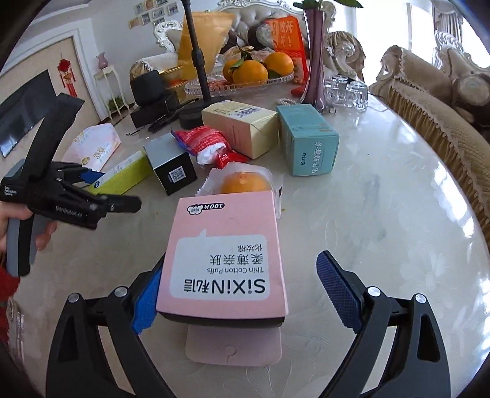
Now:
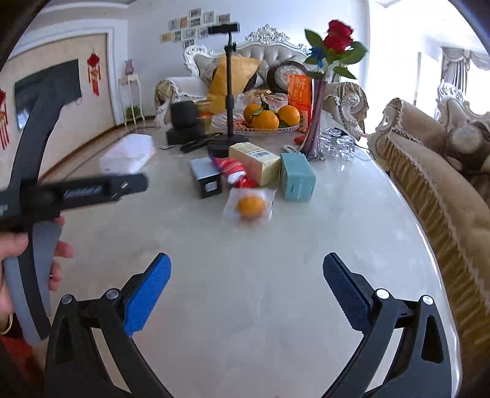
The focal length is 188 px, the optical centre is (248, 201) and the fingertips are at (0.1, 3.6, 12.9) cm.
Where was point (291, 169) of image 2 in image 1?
[298, 128]
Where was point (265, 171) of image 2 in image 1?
[256, 136]
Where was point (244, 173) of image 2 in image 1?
[223, 144]
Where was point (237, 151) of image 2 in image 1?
[212, 114]
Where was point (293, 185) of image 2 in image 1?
[305, 153]
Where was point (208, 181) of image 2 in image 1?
[171, 168]
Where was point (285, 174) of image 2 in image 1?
[290, 137]
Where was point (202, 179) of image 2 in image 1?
[160, 167]
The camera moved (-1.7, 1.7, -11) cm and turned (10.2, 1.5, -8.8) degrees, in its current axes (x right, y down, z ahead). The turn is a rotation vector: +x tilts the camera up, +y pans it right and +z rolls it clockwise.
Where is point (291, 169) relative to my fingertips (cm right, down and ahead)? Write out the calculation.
In image 1: (298, 128)
Lens distortion: small
Corrected for the turn = (298, 128) rotated by (-10.2, -1.5, 8.8) degrees = (298, 172)
Shift in x = 298 - 291 = 7 px, too small to triangulate
Depth by eye: about 28.8 cm
Right of the camera: about 6.9 cm
Down from the camera: about -5.0 cm
From the fingertips = (right, down, depth) - fingertips = (6.9, -5.0, 28.8) - (0.1, 3.6, 12.9) = (6.8, -8.6, 15.9) cm
Is that point where the fingertips would close? no
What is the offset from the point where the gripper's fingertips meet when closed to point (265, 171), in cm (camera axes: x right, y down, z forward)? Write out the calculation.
In image 1: (256, 136)
Lens distortion: small
Corrected for the turn = (256, 136) rotated by (-10.2, -1.5, 8.8) degrees = (258, 173)
Shift in x = 258 - 265 = -7 px, too small to triangulate
Depth by eye: about 31.5 cm
Right of the camera = (x - centre x) * depth / focal length = (265 - 248) * 31.5 / 188 = 2.8 cm
Down from the camera = (y - centre y) * depth / focal length = (171 - 201) * 31.5 / 188 = -5.0 cm
From the fingertips = (right, down, depth) - fingertips = (2.8, -5.0, 31.5) - (0.1, 3.6, 12.9) = (2.7, -8.6, 18.6) cm
Is that point where the fingertips would close? no
